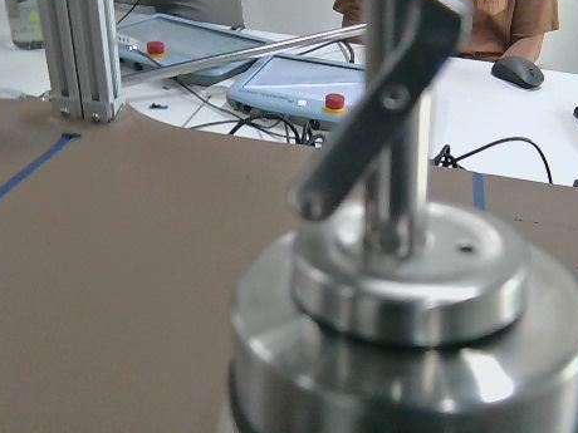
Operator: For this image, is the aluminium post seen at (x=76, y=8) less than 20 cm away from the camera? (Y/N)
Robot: N
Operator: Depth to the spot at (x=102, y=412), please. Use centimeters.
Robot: approx. 32.5 cm
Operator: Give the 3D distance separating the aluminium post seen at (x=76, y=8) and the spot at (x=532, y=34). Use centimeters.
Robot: approx. 119.2 cm
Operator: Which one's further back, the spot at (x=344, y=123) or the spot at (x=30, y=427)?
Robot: the spot at (x=30, y=427)
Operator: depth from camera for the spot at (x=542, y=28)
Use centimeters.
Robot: approx. 138.0 cm
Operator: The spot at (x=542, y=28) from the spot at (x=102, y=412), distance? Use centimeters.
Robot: approx. 140.2 cm
